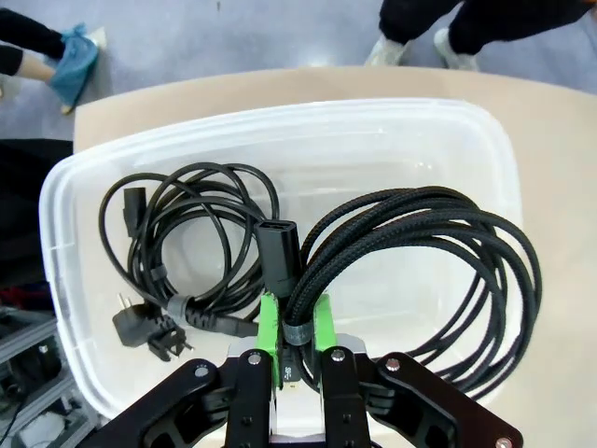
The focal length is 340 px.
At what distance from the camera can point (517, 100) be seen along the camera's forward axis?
27.5 centimetres

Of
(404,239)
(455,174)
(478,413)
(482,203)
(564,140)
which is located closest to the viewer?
(478,413)

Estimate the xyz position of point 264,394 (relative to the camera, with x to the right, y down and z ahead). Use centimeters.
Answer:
(-0.9, 4.7, 8.9)

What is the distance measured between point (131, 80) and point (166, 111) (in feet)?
3.824

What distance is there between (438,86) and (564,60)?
1418mm

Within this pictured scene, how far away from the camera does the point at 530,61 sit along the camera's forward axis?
103.5 centimetres

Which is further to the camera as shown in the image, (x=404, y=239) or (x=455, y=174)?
(x=455, y=174)

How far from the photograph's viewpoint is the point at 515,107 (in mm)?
276

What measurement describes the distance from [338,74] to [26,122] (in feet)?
5.791

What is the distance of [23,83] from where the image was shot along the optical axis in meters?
1.246

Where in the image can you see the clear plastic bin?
[485,140]

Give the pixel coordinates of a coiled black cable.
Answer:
[438,271]

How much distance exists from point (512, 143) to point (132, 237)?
0.372 metres

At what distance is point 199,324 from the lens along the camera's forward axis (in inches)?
10.04

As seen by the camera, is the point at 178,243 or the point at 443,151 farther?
the point at 178,243

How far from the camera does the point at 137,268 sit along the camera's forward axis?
10.62 inches

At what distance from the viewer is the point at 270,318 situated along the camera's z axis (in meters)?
0.129

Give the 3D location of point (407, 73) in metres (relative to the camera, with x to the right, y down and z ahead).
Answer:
(0.104, -0.148, 0.284)

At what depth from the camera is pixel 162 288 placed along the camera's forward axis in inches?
11.08
